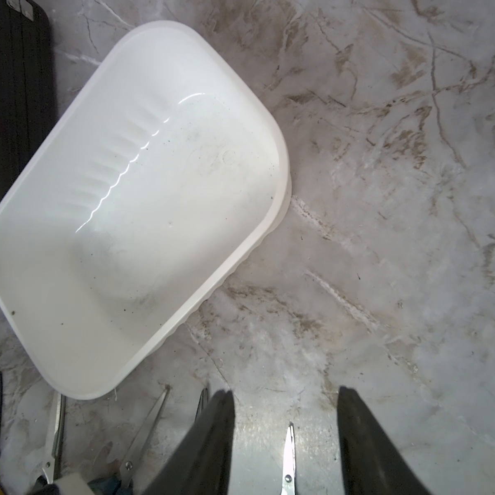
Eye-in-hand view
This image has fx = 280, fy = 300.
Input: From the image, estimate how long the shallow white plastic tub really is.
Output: Approximately 0.248 m
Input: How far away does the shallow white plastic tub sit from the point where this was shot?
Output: Approximately 0.263 m
